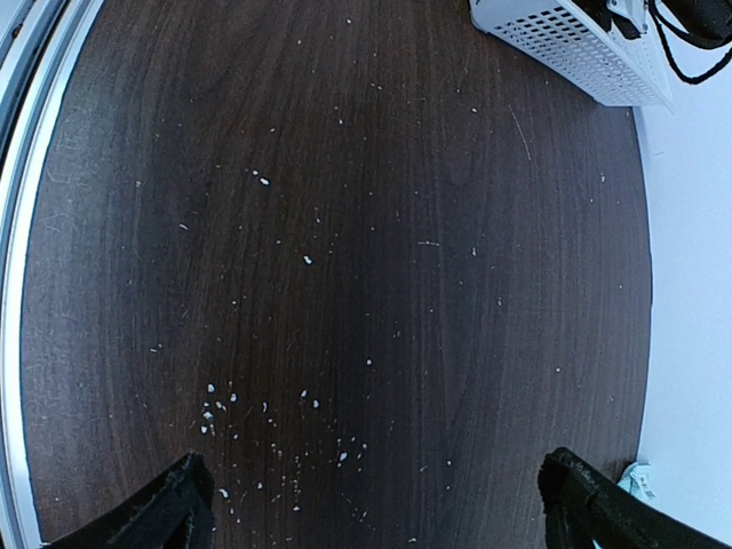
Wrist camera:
In this image, the depth of point (483, 503) is roughly 27.9 centimetres.
From where the picture was taken, point (575, 391) is about 35.4 centimetres away.
The camera sees point (96, 402) at a depth of 15.3 centimetres.
From where the picture was taken, point (694, 403) is about 40.5 centimetres away.
The camera sees point (448, 458) at a depth of 26.1 centimetres.
Point (692, 109) appears at a camera distance of 43.8 centimetres.
The actual distance between point (575, 391) and point (692, 109) is close to 50.1 centimetres.
The z-distance from the camera to point (651, 153) is 50.5 centimetres.
